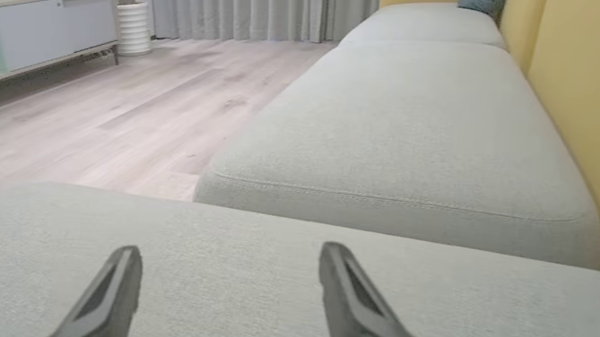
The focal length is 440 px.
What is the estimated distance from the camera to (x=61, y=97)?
7.761 feet

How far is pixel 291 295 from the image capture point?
349mm

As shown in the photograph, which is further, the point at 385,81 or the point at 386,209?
the point at 385,81

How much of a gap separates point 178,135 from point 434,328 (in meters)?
1.611

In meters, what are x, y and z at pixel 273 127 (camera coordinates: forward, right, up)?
(0.793, -0.049, 0.071)

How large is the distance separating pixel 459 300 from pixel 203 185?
17.44 inches

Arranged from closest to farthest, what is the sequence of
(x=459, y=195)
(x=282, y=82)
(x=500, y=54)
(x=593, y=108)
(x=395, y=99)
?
(x=459, y=195) < (x=593, y=108) < (x=395, y=99) < (x=500, y=54) < (x=282, y=82)

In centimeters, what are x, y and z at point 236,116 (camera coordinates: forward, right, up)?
(204.9, -29.5, 24.0)

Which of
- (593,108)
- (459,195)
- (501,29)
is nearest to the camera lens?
(459,195)

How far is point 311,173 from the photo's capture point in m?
0.659

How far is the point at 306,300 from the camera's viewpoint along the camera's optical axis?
34.3 centimetres

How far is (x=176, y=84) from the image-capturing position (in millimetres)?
2602

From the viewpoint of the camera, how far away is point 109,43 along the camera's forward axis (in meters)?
3.043

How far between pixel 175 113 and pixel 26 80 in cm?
141.6

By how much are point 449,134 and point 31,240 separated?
24.24 inches

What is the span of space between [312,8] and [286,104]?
3.032 metres

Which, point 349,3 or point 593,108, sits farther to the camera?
point 349,3

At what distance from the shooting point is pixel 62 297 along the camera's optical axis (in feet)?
1.097

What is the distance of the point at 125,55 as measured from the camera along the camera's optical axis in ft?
11.190

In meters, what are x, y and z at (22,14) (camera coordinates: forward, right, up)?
(2.294, -1.506, 0.854)

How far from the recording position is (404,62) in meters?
1.216

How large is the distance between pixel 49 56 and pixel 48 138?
100.8 centimetres
